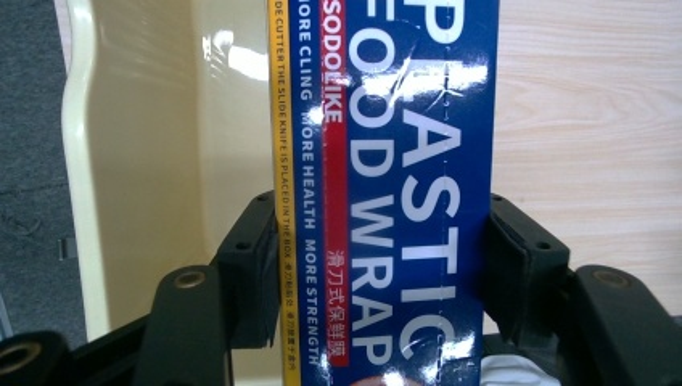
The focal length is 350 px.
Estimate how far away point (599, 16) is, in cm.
32.5
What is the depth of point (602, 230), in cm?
37.9
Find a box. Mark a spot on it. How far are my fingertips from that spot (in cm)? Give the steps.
Where the fingertips would meet: pixel (370, 216), depth ≈ 11.4 cm
Box: pixel (382, 65), depth ≈ 8.0 cm
Ahead = object depth - fingertip depth = 8.0 - 11.4 = -3.4 cm
Right of the fingertips ≈ 0.0 cm
Down from the fingertips ≈ -3.7 cm
Straight-line distance = √(ahead² + right² + down²) = √((-3.4)² + 0.0² + (-3.7)²) = 5.0 cm
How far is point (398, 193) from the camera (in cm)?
8.5
